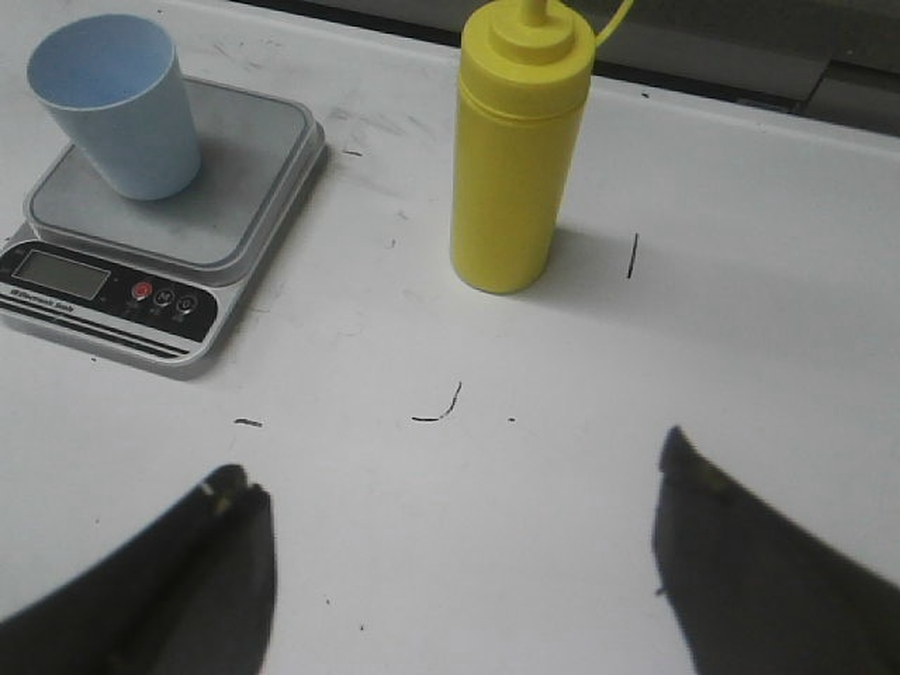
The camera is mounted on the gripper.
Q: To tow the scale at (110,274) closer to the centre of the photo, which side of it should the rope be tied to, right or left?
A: right
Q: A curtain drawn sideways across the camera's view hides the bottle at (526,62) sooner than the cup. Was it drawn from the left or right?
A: right
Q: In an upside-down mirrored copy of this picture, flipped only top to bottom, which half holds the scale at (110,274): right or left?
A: left
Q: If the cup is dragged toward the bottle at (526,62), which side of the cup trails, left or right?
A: left
